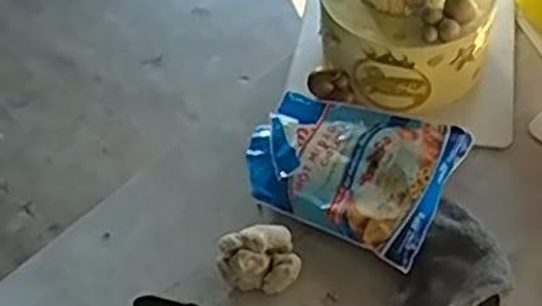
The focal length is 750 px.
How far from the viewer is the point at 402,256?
2.336 feet

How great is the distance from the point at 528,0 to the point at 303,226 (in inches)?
16.76

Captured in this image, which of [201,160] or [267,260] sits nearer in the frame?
[267,260]

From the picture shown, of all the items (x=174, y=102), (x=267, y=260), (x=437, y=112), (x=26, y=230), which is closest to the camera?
(x=267, y=260)

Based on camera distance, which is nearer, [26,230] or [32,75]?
[26,230]

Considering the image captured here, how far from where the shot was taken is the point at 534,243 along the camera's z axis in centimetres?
73.5

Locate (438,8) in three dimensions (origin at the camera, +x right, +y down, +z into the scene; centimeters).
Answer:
(17.7, -15.2, 78.8)

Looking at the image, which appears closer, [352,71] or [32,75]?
[352,71]

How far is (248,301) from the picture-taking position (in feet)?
2.389

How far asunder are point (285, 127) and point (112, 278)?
0.763 ft

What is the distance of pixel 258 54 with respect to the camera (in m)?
1.865

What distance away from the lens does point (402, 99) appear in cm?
83.1

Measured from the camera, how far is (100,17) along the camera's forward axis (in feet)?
6.867

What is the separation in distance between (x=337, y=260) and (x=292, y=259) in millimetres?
47

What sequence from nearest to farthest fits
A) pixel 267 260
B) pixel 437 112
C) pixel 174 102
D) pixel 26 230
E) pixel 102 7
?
pixel 267 260 < pixel 437 112 < pixel 26 230 < pixel 174 102 < pixel 102 7

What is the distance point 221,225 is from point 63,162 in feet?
3.267

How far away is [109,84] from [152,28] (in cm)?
23.7

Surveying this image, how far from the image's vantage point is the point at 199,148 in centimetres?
85.5

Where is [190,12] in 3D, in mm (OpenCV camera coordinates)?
(-212, -376, 2059)

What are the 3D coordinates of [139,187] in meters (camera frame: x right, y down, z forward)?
(-0.142, 0.038, 0.825)

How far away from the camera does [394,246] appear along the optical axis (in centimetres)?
71.5

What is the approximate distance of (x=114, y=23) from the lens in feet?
6.795

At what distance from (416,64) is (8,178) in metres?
1.152
